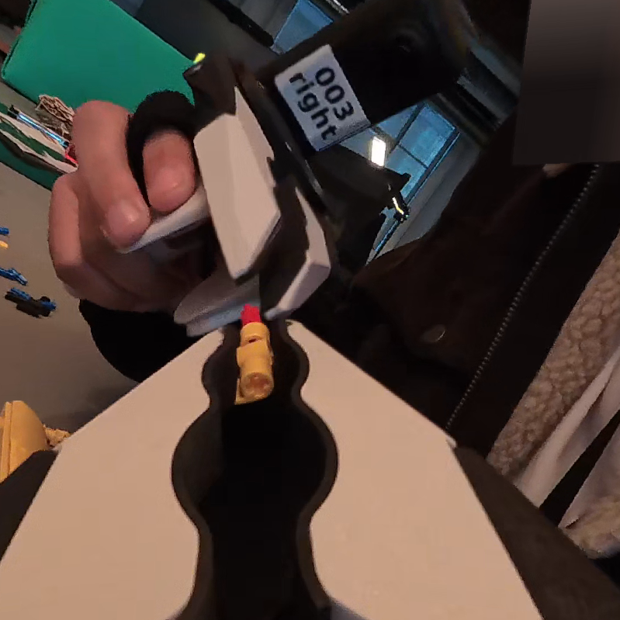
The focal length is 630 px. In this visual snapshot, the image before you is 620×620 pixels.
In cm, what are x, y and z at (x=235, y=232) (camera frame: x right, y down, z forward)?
(-2.1, -1.9, 17.1)

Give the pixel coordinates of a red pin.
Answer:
(250,314)

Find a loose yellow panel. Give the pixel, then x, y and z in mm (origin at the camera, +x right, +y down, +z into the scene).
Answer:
[20, 430], at (-135, 58, 273)

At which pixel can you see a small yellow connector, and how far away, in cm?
(252, 365), 12.7 cm

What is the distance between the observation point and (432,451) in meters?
0.094

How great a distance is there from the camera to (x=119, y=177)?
220mm

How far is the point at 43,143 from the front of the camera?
3.281 ft

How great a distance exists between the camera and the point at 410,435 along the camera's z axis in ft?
0.321

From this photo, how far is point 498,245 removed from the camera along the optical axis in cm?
39.0

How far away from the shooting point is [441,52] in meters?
0.272

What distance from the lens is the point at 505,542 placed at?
0.078 meters

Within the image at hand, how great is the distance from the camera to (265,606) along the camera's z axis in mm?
265
